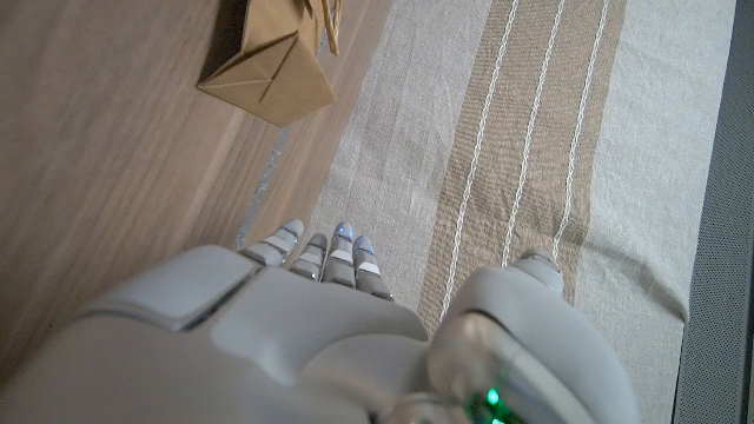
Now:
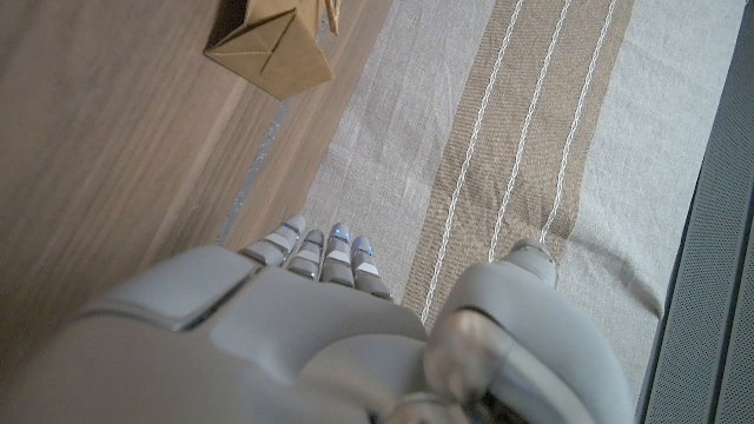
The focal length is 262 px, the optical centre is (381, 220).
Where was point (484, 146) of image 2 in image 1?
[489, 156]
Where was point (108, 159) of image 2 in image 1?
[88, 217]
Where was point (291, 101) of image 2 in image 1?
[292, 127]
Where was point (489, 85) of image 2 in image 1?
[489, 95]
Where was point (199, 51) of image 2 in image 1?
[191, 85]
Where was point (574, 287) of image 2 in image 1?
[593, 296]
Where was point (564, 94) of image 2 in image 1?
[565, 99]
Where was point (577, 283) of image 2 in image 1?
[596, 291]
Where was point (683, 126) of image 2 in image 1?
[688, 122]
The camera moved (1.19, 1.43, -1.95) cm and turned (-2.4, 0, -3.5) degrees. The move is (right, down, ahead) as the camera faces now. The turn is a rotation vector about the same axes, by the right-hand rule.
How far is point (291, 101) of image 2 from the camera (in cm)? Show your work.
In image 1: (292, 127)
Lens distortion: small, but non-square pixels can throw off triangulation
Depth by eye ≈ 29.7 cm
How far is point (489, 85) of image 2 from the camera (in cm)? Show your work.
In image 1: (489, 95)
Lens distortion: small, but non-square pixels can throw off triangulation
Depth by eye ≈ 59.7 cm
